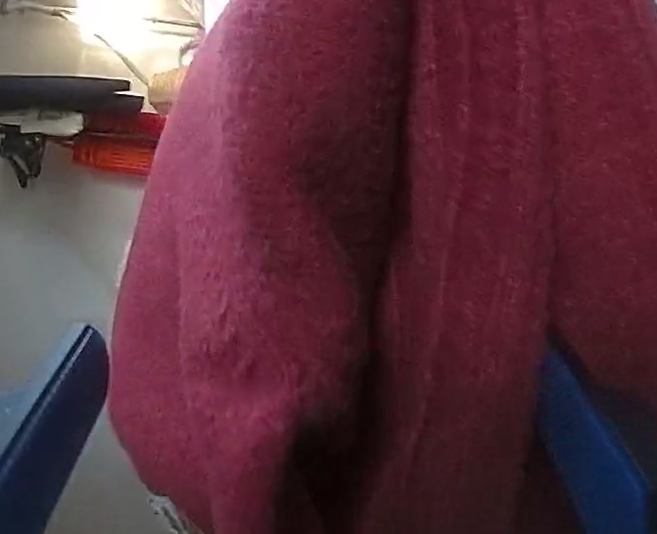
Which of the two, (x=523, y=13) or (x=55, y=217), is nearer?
(x=523, y=13)

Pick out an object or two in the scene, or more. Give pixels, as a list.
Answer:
- sweater [409,172]

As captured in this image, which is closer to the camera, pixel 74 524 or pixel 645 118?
pixel 645 118

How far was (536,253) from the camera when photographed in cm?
11.1

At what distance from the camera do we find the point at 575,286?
0.370ft

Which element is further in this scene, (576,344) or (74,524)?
(74,524)

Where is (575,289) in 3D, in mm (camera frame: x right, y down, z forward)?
(49, 6, 113)

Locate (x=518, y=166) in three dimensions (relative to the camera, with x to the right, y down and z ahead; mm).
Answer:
(37, -19, 111)

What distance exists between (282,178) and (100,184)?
9.296 feet

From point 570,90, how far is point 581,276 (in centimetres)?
3.7

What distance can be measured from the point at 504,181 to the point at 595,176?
0.02m

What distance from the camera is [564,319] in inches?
4.49

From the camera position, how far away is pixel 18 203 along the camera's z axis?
2.50 meters

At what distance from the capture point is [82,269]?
103.70 inches

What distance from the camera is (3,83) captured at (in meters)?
2.09

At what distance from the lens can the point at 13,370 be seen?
7.917 ft

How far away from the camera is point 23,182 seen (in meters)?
2.50

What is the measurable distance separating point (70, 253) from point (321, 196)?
2.77 metres
